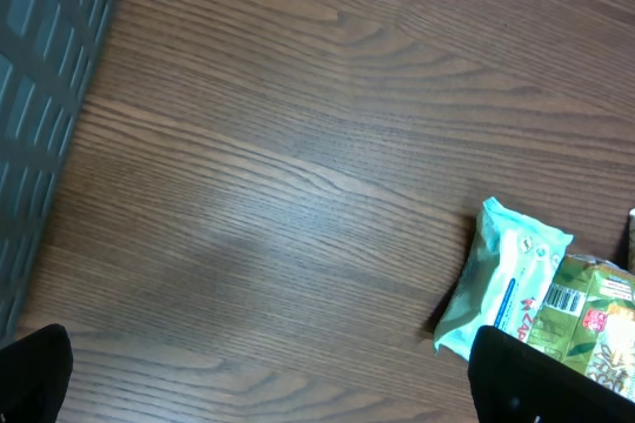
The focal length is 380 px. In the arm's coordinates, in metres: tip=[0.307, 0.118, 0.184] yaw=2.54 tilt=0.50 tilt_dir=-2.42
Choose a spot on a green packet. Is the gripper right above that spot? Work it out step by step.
Green packet: at (585, 329)
Going straight down, the gripper lands at: (228, 263)
Error right in the image ≈ 0.273 m
Error up in the image ≈ -0.048 m
Image right, in the arm's axes = (cos(yaw), sin(yaw)) = (cos(2.54), sin(2.54)) = (-0.824, 0.566)
Image up, in the arm's axes = (-sin(yaw), cos(yaw)) = (-0.566, -0.824)
Move = error right · image right + error up · image up = 0.273 · (-0.824, 0.566) + (-0.048) · (-0.566, -0.824) = (-0.198, 0.194) m
New position = tip + move = (0.307, 0.118) + (-0.198, 0.194) = (0.109, 0.312) m
Length of the move = √((-0.198)² + 0.194²) = 0.277 m
Lined up (within 0.02 m)? 0.277 ≥ 0.02, so no
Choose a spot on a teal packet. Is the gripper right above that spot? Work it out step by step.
Teal packet: at (519, 246)
Going straight down, the gripper lands at: (228, 263)
Error right in the image ≈ 0.213 m
Error up in the image ≈ 0.016 m
Image right, in the arm's axes = (cos(yaw), sin(yaw)) = (cos(2.54), sin(2.54)) = (-0.824, 0.566)
Image up, in the arm's axes = (-sin(yaw), cos(yaw)) = (-0.566, -0.824)
Move = error right · image right + error up · image up = 0.213 · (-0.824, 0.566) + 0.016 · (-0.566, -0.824) = (-0.185, 0.107) m
New position = tip + move = (0.307, 0.118) + (-0.185, 0.107) = (0.122, 0.225) m
Length of the move = √((-0.185)² + 0.107²) = 0.214 m
Lined up (within 0.02 m)? 0.214 ≥ 0.02, so no
